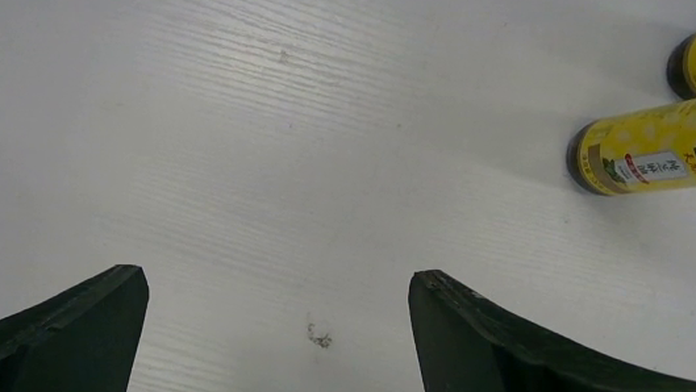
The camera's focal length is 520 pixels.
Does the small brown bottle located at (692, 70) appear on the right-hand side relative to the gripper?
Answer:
Yes.
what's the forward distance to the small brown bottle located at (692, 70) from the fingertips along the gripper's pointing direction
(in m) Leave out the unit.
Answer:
0.158
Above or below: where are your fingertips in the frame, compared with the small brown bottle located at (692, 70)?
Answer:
Below.
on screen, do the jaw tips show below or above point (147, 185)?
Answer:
Below.
